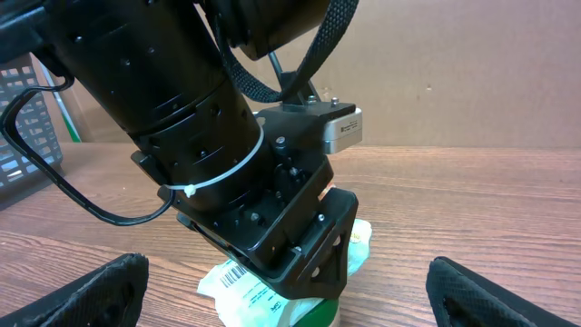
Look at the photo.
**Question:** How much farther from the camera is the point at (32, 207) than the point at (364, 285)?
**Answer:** About 253 millimetres

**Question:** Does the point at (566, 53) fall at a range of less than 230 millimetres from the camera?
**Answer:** Nope

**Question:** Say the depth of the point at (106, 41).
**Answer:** About 96 millimetres

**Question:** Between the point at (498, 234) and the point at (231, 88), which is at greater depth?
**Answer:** The point at (498, 234)

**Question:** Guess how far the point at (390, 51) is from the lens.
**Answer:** About 536 millimetres

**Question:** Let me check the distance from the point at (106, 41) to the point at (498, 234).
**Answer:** About 421 millimetres

